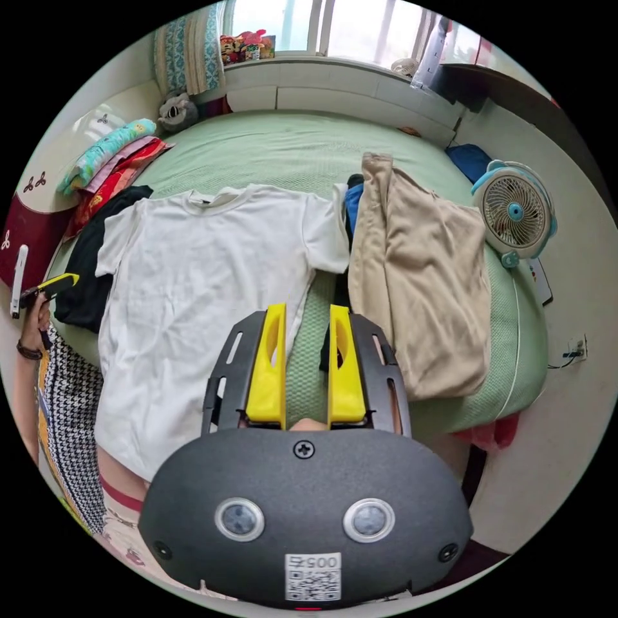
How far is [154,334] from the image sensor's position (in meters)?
0.27

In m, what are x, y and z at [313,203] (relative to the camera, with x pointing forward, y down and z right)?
(0.386, -0.266, 0.005)

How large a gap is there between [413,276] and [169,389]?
1.448 ft

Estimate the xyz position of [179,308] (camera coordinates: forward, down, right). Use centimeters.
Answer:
(29.2, -1.2, -25.4)

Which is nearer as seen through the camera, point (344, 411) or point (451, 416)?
point (344, 411)

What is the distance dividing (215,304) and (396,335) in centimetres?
29.3

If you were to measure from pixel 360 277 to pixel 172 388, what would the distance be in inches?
14.37

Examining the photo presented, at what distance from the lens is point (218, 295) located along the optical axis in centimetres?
30.5

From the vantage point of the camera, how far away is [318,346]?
0.28 meters

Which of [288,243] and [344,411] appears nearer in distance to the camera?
[344,411]

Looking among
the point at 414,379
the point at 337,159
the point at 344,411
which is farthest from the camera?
the point at 337,159

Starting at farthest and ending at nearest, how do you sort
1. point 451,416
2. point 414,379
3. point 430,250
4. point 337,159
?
1. point 337,159
2. point 451,416
3. point 430,250
4. point 414,379

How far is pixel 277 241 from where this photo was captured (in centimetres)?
34.5

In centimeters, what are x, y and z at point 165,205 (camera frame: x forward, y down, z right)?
(37.4, -32.8, -43.6)

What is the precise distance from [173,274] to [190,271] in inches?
1.80

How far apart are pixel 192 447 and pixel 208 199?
1.754 feet

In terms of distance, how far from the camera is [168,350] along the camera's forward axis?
26.7 cm

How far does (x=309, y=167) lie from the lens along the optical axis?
0.45m

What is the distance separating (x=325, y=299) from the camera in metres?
0.31

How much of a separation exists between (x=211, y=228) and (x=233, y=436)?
17.38 inches

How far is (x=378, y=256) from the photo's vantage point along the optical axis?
0.702 feet

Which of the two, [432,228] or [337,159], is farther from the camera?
[337,159]

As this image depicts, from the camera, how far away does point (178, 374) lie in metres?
0.26
